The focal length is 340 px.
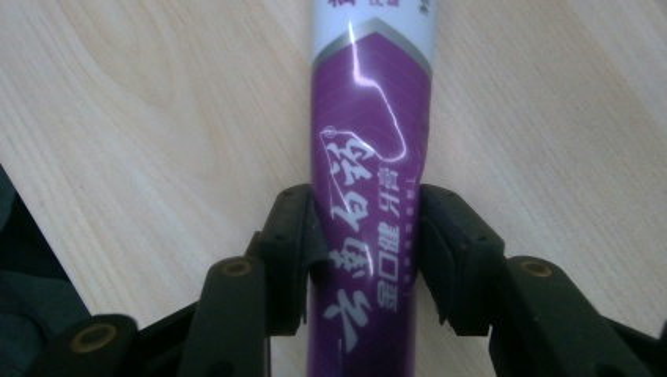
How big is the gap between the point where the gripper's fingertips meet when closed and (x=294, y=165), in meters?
0.027

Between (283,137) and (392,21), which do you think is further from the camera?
(283,137)

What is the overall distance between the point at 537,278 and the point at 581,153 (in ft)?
0.240

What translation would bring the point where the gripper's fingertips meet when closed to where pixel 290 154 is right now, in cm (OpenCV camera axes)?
(-2.4, -1.8, 0.7)

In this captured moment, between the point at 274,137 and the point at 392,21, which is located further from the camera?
the point at 274,137

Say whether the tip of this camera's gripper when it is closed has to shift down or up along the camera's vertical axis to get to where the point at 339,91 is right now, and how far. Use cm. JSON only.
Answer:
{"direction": "up", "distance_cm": 3.0}

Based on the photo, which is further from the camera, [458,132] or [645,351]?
[458,132]

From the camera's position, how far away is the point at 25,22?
0.124m

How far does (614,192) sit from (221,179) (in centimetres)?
13.3

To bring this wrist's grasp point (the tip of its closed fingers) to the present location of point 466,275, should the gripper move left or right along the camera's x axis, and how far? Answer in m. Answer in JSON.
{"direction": "right", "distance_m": 0.018}

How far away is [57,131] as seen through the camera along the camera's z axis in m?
0.124

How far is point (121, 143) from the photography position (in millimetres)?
123

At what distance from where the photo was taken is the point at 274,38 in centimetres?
11.9

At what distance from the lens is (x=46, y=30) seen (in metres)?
0.124

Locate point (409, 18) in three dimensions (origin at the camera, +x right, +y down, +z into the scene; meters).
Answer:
(0.019, -0.042, 0.084)

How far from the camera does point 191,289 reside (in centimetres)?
12.0

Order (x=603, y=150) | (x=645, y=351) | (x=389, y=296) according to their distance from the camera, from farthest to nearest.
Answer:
(x=603, y=150) → (x=389, y=296) → (x=645, y=351)

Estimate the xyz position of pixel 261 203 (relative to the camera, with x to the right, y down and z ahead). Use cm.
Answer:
(-2.5, 0.5, 12.0)

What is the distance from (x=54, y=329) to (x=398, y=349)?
12.5cm

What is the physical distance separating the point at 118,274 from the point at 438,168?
0.119 m

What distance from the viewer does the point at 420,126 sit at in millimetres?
85

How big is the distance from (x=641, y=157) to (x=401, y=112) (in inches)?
3.53

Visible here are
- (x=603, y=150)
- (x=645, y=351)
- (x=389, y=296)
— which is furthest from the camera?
(x=603, y=150)

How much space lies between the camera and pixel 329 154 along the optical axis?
0.084 m

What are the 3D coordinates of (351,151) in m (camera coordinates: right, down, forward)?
(0.005, -0.009, 0.083)

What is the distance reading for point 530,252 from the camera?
11.4 cm
